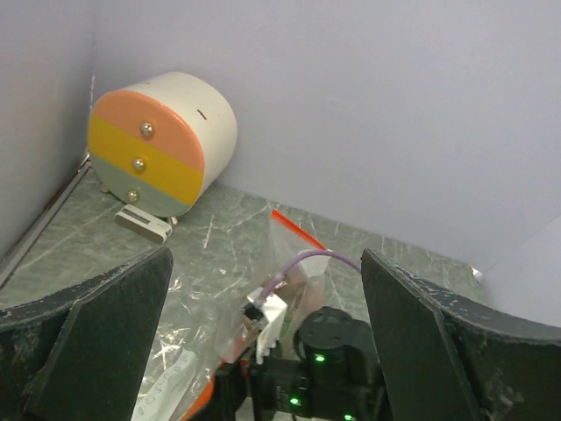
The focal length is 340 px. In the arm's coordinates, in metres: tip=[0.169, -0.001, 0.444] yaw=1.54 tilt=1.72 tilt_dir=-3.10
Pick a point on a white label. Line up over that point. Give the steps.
White label: pixel (156, 407)
Where the gripper would land: below the image
Error right in the image ≈ -0.004 m
Error up in the image ≈ 0.073 m
Image right, in the arm's axes = (cos(yaw), sin(yaw)) = (cos(1.54), sin(1.54)) = (0.031, 1.000)
Image up, in the arm's axes = (-sin(yaw), cos(yaw)) = (-1.000, 0.031)
Move = error right × image right + error up × image up = -0.004 × (0.031, 1.000) + 0.073 × (-1.000, 0.031) = (-0.073, -0.002) m
New position = tip + move = (0.169, -0.001) + (-0.073, -0.002) = (0.096, -0.003) m
Length of the move = √((-0.073)² + (-0.002)²) = 0.073 m
Lined up before moving (within 0.02 m)? 0.073 ≥ 0.02, so no
